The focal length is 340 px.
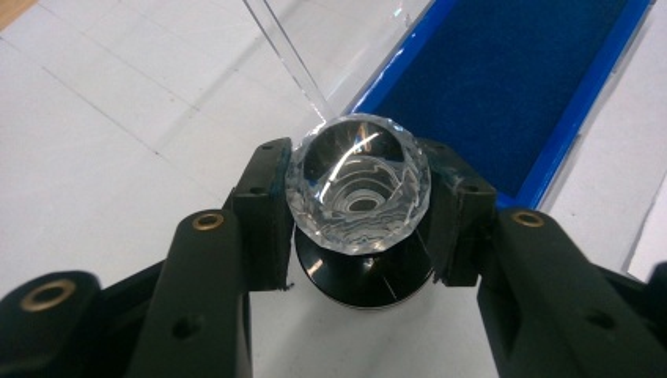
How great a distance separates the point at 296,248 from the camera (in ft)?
0.455

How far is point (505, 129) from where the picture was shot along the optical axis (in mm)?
138

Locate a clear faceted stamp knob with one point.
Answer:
(357, 185)

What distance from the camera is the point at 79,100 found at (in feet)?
0.609

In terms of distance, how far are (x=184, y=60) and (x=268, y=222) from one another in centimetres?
14.8

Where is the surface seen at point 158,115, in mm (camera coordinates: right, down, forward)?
(-91, -38, 176)

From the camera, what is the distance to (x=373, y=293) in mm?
130

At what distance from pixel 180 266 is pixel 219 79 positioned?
0.142 metres

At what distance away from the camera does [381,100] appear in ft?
0.484

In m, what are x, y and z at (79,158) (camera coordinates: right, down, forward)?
(-0.128, -0.015, 0.171)

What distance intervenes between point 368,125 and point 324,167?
0.72 inches

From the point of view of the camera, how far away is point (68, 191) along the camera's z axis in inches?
6.48

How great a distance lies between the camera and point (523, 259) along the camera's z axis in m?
0.065

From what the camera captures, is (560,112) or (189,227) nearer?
(189,227)

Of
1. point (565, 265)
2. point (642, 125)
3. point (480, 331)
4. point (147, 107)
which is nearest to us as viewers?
point (565, 265)

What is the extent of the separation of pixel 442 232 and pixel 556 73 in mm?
105

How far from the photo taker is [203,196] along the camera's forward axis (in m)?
0.157

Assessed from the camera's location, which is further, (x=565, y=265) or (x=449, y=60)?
(x=449, y=60)
